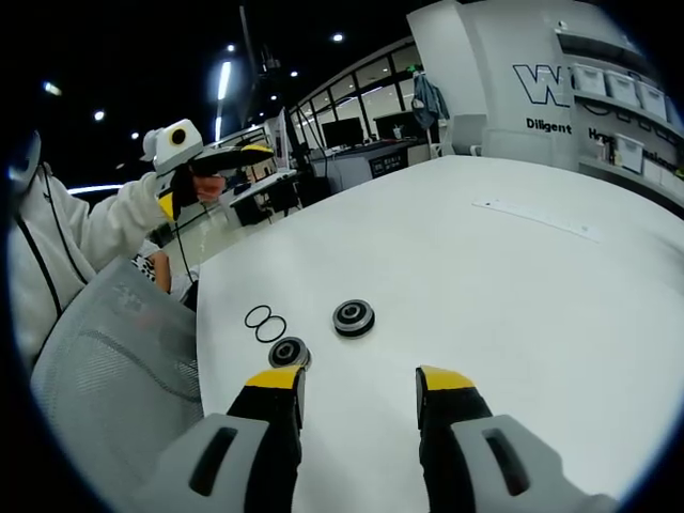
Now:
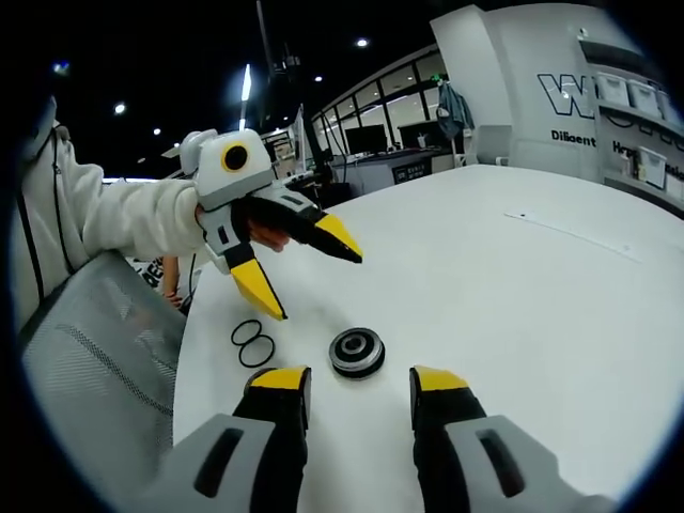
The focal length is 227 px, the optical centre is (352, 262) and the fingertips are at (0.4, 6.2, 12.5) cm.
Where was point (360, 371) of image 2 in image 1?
[357, 330]
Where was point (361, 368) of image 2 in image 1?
[358, 328]
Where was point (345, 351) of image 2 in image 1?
[345, 316]
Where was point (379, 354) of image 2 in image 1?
[370, 317]
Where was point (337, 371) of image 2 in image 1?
[339, 333]
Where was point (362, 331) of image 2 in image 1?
[357, 302]
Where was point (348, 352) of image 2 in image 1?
[347, 317]
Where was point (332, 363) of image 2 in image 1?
[335, 326]
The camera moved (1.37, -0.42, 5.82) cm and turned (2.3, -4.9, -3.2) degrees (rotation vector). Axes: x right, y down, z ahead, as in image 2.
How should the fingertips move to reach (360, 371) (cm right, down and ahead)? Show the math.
Same point in image 1: (357, 330)
Lens distortion: too large to triangulate
Estimated depth ~ 15.0 cm
Right of the camera ~ 0.6 cm
Down from the camera ~ 7.8 cm
From the fingertips = (right, down, depth) - fingertips = (0.6, 7.8, 15.0) - (0.4, 6.2, 12.5) = (0.2, 1.6, 2.5) cm
Between the fingers? no
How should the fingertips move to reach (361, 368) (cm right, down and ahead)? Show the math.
Same point in image 1: (358, 328)
Lens distortion: too large to triangulate
Estimated depth ~ 15.0 cm
Right of the camera ~ 0.7 cm
Down from the camera ~ 7.6 cm
From the fingertips = (right, down, depth) - fingertips = (0.7, 7.6, 15.0) - (0.4, 6.2, 12.5) = (0.3, 1.4, 2.5) cm
Between the fingers? no
